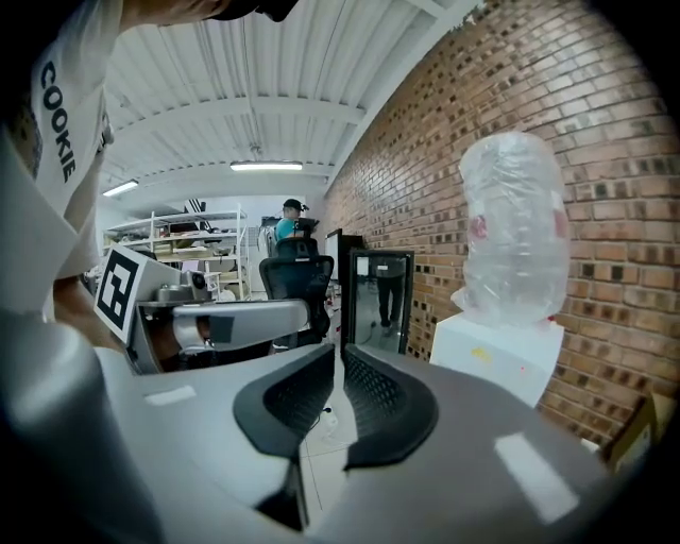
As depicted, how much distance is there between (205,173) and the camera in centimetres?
228.5

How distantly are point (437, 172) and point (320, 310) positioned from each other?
119.8 centimetres

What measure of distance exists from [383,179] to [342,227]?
3.700 feet

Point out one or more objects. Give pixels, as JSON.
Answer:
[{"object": "white shirt", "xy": [48, 133]}]

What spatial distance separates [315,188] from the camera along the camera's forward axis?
3225 mm

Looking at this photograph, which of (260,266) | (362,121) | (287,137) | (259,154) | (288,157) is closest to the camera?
(260,266)

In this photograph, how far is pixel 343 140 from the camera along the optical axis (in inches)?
82.04

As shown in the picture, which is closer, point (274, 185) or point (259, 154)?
point (259, 154)

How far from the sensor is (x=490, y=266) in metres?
0.278

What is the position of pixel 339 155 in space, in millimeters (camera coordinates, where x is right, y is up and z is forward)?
(-29, 1944, 2439)

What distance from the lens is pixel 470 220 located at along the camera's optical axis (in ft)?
1.088

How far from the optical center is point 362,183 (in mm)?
1615

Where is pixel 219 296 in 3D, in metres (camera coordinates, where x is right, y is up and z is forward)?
(-2.172, -0.513, 2.443)

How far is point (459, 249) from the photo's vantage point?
2.203 feet

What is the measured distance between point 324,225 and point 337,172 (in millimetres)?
1257

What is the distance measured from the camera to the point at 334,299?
166.4 centimetres

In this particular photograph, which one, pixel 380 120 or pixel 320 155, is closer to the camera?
pixel 380 120

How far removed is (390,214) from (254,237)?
3125mm
